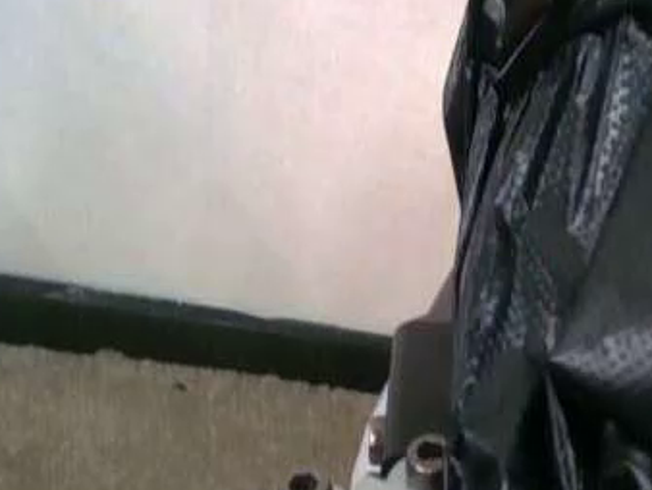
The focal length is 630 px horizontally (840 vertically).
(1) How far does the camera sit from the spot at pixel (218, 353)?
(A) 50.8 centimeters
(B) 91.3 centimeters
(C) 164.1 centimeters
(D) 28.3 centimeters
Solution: A
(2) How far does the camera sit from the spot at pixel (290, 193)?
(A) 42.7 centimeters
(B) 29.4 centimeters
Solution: A
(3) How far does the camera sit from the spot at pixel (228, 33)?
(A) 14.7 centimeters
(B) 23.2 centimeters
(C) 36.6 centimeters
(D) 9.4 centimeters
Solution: C
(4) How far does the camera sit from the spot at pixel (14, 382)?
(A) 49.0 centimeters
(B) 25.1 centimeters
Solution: A
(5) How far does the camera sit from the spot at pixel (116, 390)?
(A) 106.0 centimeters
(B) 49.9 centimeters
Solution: B
